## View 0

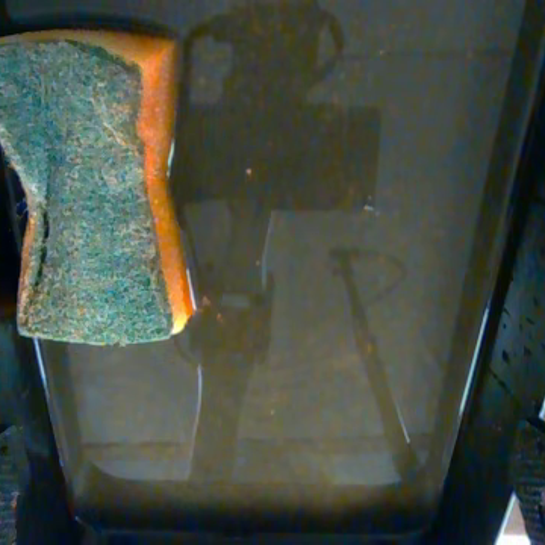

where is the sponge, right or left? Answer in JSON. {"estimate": "left"}
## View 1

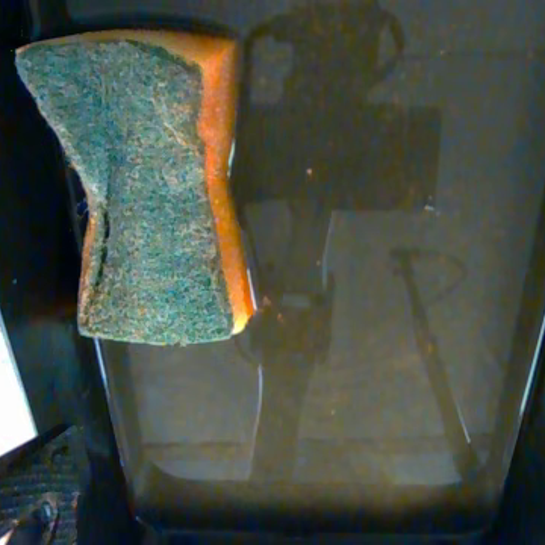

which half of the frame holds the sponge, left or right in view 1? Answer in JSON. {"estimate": "left"}
